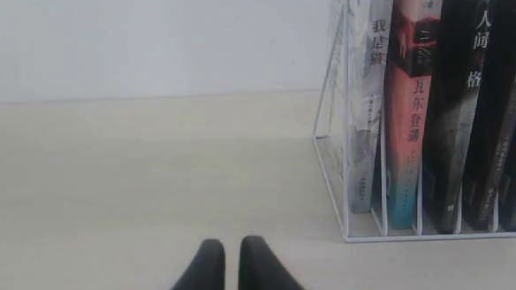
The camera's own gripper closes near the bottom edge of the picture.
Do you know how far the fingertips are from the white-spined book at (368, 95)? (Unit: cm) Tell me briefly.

roughly 27.7 centimeters

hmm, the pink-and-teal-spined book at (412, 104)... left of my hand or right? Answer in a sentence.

It's right for the pink-and-teal-spined book at (412, 104).

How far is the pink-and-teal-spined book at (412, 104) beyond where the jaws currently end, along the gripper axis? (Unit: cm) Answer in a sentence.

That'd be 22.9 centimeters.

